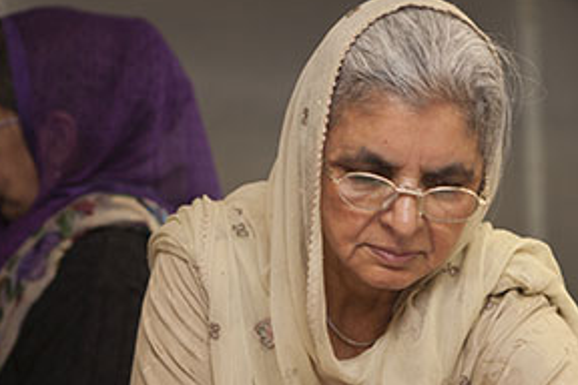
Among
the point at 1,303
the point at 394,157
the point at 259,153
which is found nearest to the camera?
the point at 394,157

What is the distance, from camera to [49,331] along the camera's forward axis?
1565 mm

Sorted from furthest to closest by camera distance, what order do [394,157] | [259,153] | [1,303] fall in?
[259,153] > [1,303] > [394,157]

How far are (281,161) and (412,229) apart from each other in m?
0.15

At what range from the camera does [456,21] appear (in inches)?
45.2

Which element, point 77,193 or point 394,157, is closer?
point 394,157

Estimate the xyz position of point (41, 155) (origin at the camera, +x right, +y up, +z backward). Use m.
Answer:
(-0.31, 0.05, -1.71)

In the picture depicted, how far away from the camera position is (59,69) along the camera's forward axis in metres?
1.70

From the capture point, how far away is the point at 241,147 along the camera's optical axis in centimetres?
293

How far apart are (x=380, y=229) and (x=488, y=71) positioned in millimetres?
162

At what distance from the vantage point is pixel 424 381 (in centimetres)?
116

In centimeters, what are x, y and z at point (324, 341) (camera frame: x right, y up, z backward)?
(3, -13, -116)

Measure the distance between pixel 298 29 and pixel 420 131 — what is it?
1894 mm

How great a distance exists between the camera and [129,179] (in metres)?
1.72

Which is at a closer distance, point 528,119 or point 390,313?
point 390,313

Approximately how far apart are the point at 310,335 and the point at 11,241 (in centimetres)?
66

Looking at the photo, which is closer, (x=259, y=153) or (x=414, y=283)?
(x=414, y=283)

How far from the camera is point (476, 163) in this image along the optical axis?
114 centimetres

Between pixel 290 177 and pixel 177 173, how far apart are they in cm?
59

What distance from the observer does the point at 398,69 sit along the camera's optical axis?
1.11m

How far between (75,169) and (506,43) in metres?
0.69

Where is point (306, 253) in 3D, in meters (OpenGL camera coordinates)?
(0.01, -0.05, -1.18)

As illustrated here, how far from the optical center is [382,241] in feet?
3.72
